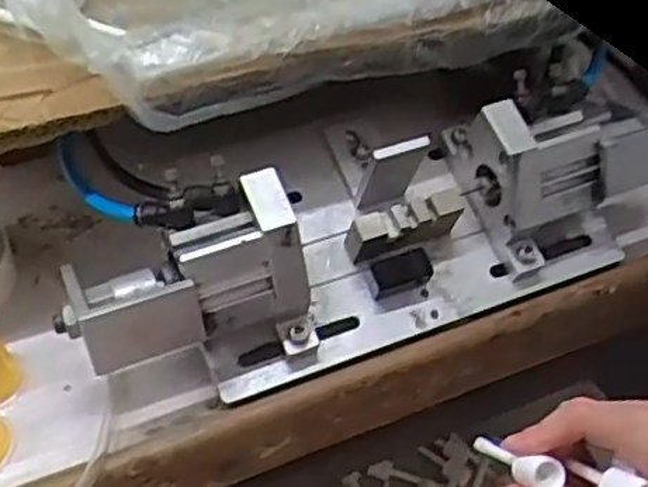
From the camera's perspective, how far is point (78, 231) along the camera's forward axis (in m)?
0.593

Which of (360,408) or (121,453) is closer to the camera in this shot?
(121,453)

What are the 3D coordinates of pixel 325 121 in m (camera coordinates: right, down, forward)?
(0.001, -0.082, 0.575)

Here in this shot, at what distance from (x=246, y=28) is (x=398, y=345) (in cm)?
20.6

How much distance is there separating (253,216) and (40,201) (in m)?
0.221

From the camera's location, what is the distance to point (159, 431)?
484mm

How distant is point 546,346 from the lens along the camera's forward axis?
0.570 metres

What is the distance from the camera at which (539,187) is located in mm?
518

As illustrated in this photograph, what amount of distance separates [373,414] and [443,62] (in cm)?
22.1

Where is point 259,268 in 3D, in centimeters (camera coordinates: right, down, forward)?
(-3.5, 1.3, 46.4)

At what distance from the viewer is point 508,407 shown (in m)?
0.596

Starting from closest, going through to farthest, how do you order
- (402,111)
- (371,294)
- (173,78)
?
(173,78), (371,294), (402,111)

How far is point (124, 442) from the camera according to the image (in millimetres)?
475

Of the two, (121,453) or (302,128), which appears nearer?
(121,453)

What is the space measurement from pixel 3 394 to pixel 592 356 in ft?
1.299

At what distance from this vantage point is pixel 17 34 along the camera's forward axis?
0.487 meters

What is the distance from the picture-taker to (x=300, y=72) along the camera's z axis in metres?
0.487

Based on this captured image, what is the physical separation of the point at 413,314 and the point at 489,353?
0.059m

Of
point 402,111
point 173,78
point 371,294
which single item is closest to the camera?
point 173,78

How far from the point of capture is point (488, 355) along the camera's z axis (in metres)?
0.542

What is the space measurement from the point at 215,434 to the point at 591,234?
0.908ft

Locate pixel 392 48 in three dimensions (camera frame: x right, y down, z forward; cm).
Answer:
(4.0, -11.5, 50.3)

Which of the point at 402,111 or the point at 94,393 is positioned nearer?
the point at 94,393
